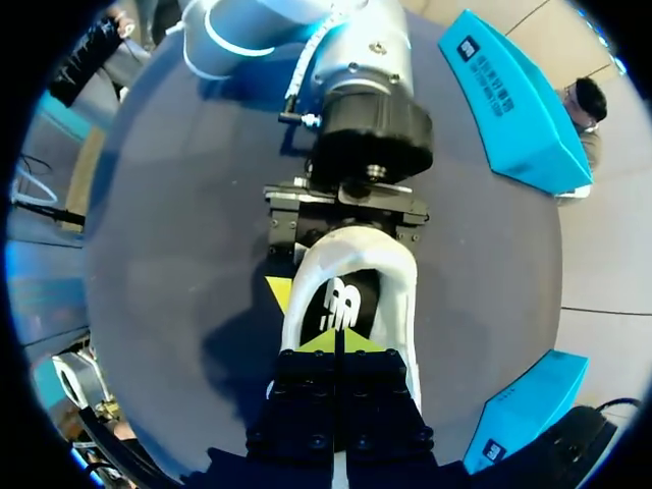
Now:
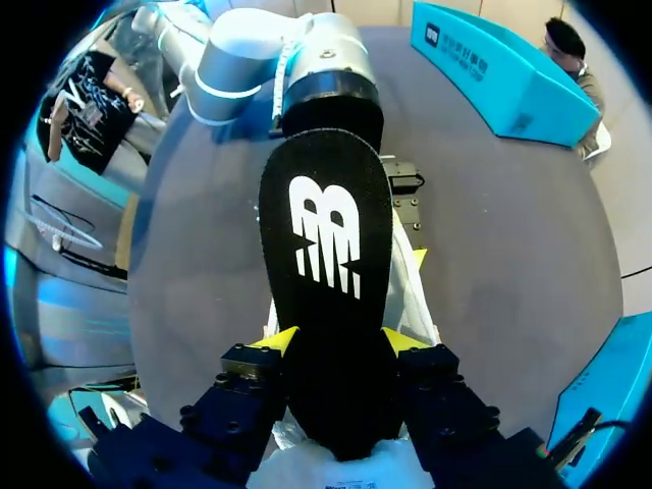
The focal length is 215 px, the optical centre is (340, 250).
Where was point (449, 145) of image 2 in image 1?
[449, 170]
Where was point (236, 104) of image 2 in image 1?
[240, 60]
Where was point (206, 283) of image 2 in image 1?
[177, 268]
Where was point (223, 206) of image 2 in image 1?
[202, 179]
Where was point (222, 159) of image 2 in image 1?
[208, 119]
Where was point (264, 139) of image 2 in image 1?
[261, 110]
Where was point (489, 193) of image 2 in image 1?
[470, 226]
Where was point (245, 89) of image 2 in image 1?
[258, 47]
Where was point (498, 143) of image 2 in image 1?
[491, 177]
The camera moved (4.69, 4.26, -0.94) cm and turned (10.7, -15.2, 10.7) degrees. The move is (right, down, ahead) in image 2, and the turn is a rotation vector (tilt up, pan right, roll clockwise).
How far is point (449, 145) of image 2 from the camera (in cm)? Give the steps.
Match in image 1: (449, 170)
Lens distortion: too large to triangulate
Depth by eye ≈ 23.0 cm
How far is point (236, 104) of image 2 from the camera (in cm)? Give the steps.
Match in image 1: (240, 60)
Lens distortion: too large to triangulate
Depth by eye ≈ 21.0 cm
